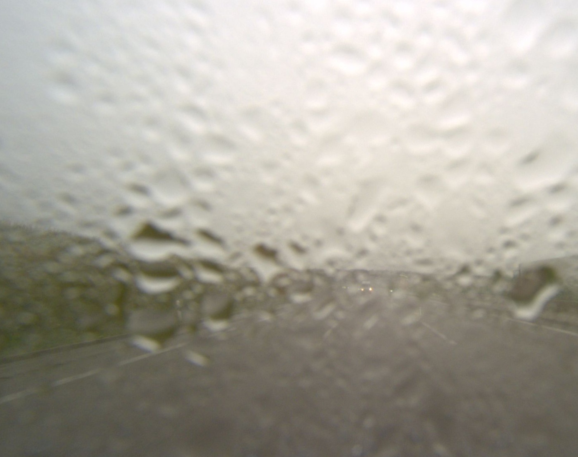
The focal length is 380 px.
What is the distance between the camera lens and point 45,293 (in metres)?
17.9

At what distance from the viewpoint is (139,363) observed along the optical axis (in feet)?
30.9

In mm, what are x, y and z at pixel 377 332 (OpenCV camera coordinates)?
(3143, 3590, 12501)

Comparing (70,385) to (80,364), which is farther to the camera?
(80,364)

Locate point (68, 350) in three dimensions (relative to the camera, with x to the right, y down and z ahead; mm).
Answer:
(-6053, 3561, 11956)

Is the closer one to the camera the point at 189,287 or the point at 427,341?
the point at 427,341

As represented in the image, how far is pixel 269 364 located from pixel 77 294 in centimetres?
1416

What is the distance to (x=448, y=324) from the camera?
13.7m

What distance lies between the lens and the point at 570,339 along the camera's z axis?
8495mm

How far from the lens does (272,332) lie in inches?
558

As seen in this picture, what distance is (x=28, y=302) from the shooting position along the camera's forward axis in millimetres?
16620

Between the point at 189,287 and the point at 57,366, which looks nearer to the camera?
the point at 57,366

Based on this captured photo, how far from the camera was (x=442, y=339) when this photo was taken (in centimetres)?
1002

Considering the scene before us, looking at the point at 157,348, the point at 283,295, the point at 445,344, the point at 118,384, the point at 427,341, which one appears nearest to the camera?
the point at 118,384

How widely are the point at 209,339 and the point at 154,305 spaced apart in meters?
11.3

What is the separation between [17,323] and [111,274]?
381 inches

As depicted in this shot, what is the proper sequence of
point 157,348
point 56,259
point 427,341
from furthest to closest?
point 56,259, point 157,348, point 427,341

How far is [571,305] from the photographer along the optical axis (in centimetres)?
1112

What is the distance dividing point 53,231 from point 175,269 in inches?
408

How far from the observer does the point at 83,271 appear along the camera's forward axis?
2254 cm

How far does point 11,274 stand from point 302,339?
42.2 ft

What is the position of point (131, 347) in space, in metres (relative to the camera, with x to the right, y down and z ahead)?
(-4.55, 3.65, 12.20)

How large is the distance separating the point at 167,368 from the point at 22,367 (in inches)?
139
